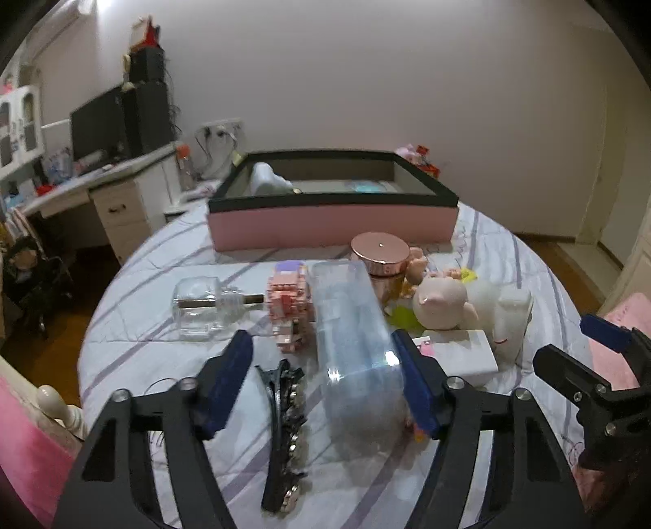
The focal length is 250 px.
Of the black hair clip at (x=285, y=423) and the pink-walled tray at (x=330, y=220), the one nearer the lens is the black hair clip.
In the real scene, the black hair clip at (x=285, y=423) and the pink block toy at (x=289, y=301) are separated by 0.07 m, point to point.
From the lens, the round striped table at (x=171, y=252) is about 0.26 m away.
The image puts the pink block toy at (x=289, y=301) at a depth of 0.14 m.
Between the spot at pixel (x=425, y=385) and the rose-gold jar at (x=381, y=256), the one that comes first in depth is the spot at pixel (x=425, y=385).
